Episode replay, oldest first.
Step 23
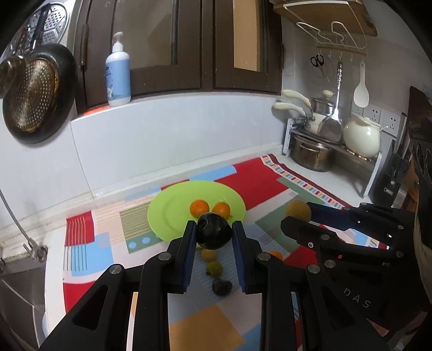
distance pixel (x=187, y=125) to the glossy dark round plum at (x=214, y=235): 366mm
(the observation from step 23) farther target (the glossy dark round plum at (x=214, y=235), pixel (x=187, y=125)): pixel (x=187, y=125)
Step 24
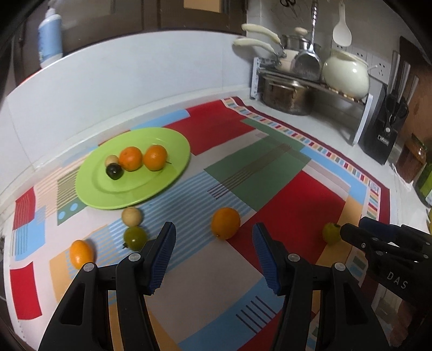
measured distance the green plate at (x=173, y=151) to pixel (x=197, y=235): 158mm
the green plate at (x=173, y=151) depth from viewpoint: 277mm
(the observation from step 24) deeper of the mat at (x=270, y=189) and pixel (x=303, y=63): pixel (x=303, y=63)
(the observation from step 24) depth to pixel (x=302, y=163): 280mm
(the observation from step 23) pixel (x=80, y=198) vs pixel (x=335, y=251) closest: pixel (x=335, y=251)
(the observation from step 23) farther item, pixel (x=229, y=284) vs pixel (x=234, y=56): pixel (x=234, y=56)
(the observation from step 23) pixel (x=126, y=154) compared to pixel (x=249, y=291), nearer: pixel (x=249, y=291)
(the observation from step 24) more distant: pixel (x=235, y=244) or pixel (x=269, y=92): pixel (x=269, y=92)
